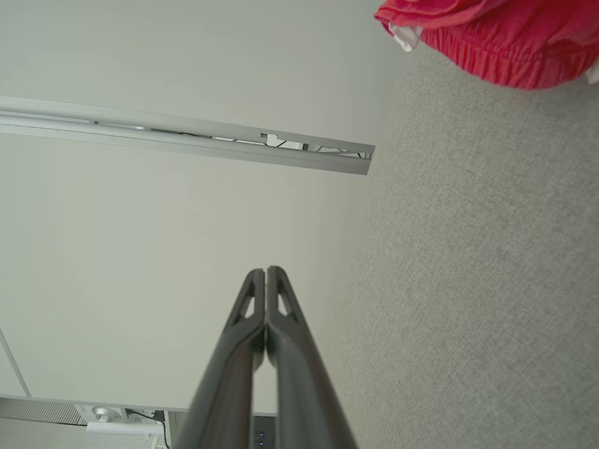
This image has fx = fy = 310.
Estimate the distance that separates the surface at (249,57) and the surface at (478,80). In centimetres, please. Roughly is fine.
around 50 centimetres
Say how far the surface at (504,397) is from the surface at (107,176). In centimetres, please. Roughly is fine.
around 76 centimetres
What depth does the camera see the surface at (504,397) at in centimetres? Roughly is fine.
around 17 centimetres
